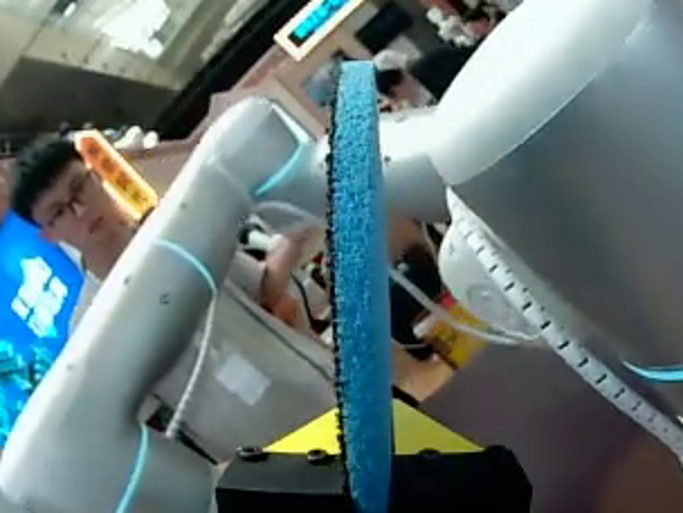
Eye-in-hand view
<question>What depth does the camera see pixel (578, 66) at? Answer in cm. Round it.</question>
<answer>9 cm</answer>
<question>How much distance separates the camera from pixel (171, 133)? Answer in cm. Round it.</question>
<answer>732 cm</answer>
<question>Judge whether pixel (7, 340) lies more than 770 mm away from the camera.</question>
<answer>yes</answer>
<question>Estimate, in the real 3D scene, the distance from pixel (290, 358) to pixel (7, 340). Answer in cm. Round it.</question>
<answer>102 cm</answer>
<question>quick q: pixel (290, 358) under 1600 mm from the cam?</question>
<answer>yes</answer>
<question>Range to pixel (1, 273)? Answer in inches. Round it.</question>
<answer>47 in</answer>
